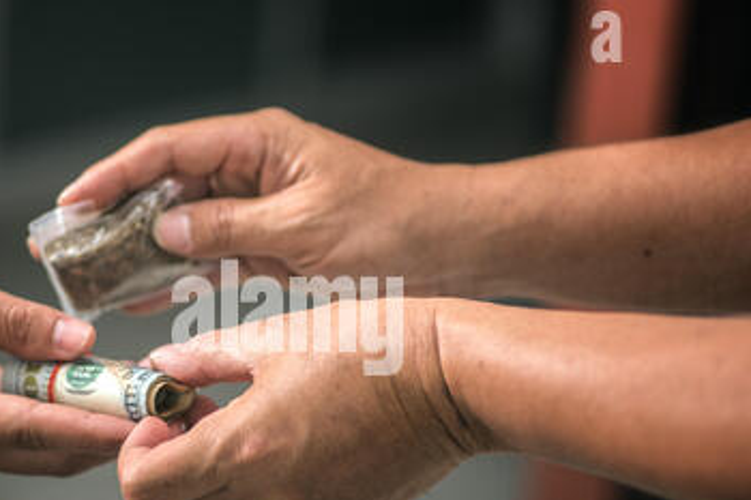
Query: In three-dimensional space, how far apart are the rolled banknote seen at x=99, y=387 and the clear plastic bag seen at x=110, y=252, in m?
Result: 0.080 m
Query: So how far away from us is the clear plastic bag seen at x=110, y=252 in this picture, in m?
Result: 0.513 m
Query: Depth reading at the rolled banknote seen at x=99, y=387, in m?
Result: 0.449 m
